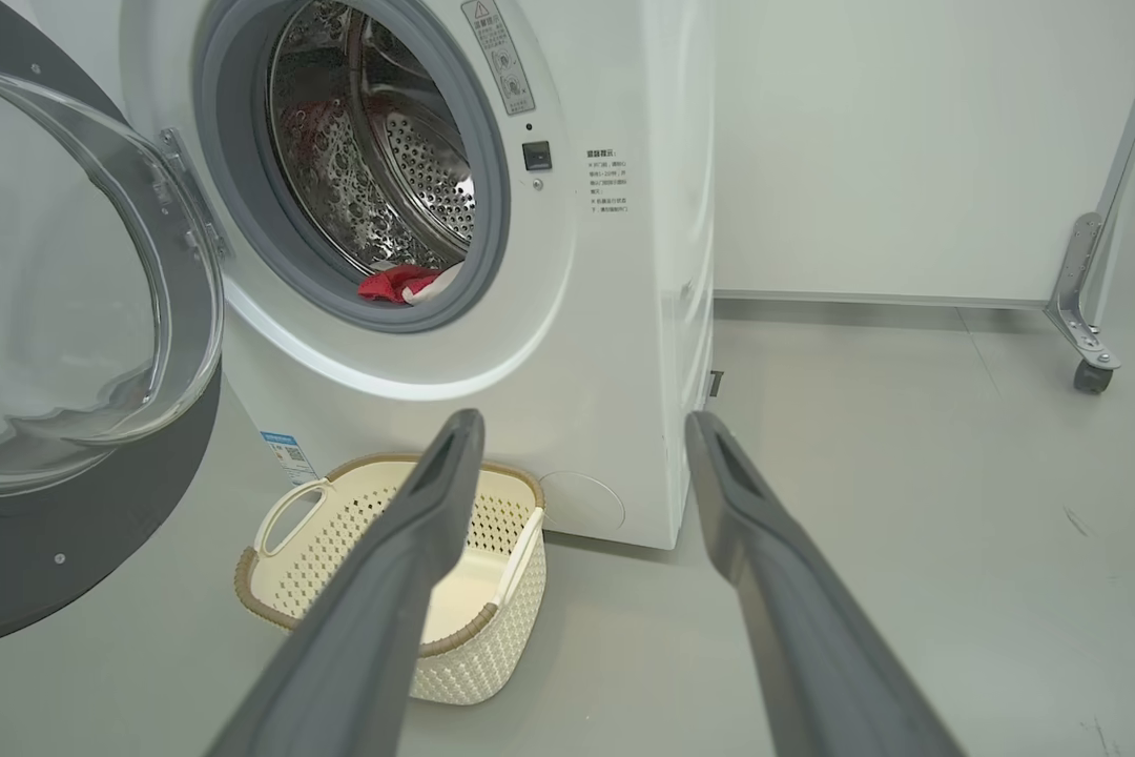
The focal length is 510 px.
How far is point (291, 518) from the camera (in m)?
0.572
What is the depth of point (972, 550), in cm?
54.2
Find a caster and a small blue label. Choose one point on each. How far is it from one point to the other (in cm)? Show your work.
Caster: pixel (1092, 381), depth ≈ 69.9 cm
Small blue label: pixel (282, 453), depth ≈ 72.5 cm
Offset in the image plane ≈ 115.4 cm
Depth offset = 72.5 - 69.9 = 2.6 cm
Distance = sqrt(offset in the image plane^2 + depth offset^2) = sqrt(115.4^2 + 2.6^2) = 115.4 cm
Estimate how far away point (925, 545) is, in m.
0.557
